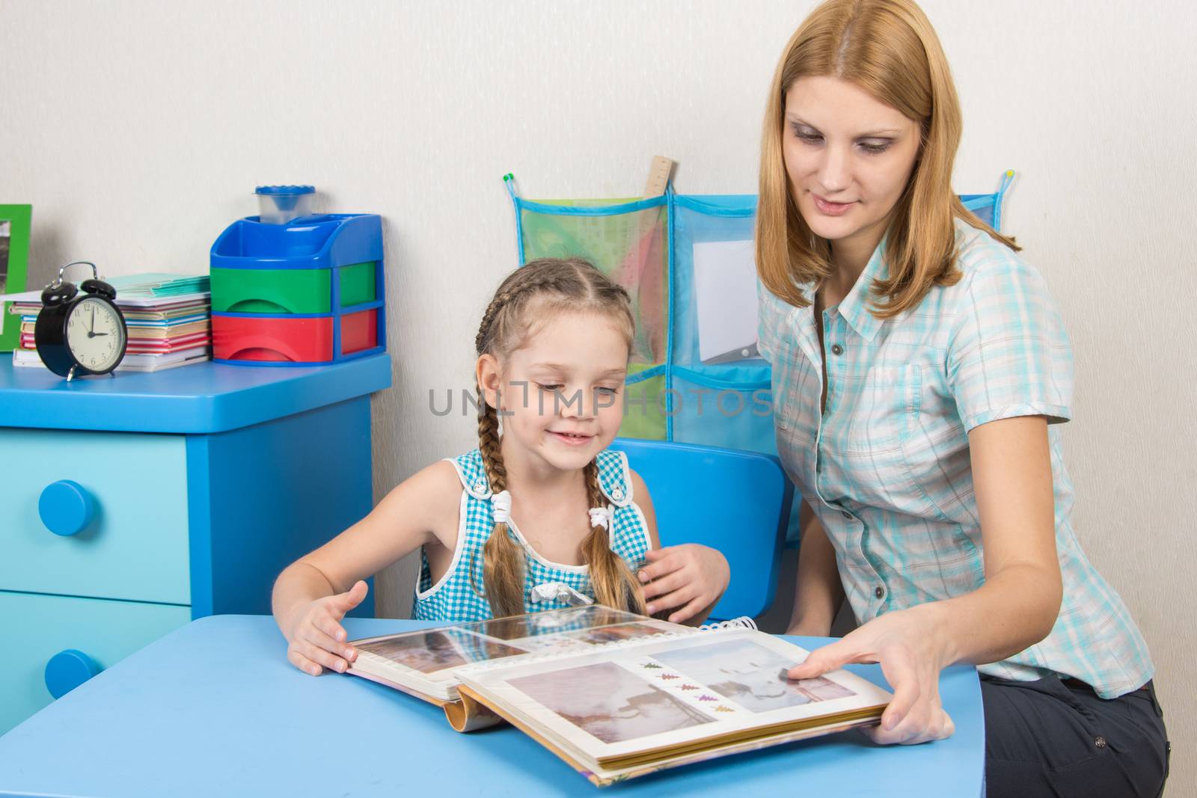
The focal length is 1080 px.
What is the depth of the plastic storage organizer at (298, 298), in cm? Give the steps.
Endpoints: (209, 287), (385, 287)
Real size ≈ 26.5 cm
Apparent size = 385 - 209 = 176 px
Distance = focal length × real size / apparent size = 1080 × 26.5 / 176 = 162.6 cm
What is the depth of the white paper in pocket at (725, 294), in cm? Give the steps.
Endpoints: (722, 241), (730, 360)
Real size ≈ 17.8 cm
Apparent size = √((730 - 722)² + (360 - 241)²) = 119 px
Distance = focal length × real size / apparent size = 1080 × 17.8 / 119 = 161.5 cm
